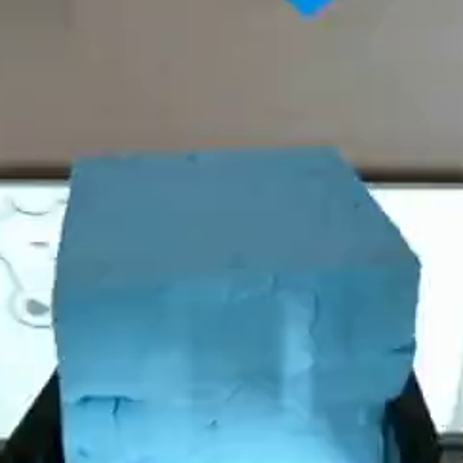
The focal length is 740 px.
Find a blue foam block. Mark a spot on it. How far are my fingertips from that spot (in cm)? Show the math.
Where the fingertips would meet: at (240, 381), depth: about 15.6 cm
Blue foam block: at (237, 286), depth: about 11.6 cm
Forward = object depth - fingertip depth = 11.6 - 15.6 = -4.0 cm
Right of the fingertips: about 0.2 cm
Down from the fingertips: about -2.9 cm
Straight-line distance = sqrt(forward^2 + right^2 + down^2) = sqrt((-4.0)^2 + 0.2^2 + (-2.9)^2) = 4.9 cm
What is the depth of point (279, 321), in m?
0.119
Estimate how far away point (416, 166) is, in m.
0.393
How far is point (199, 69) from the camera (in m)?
0.357
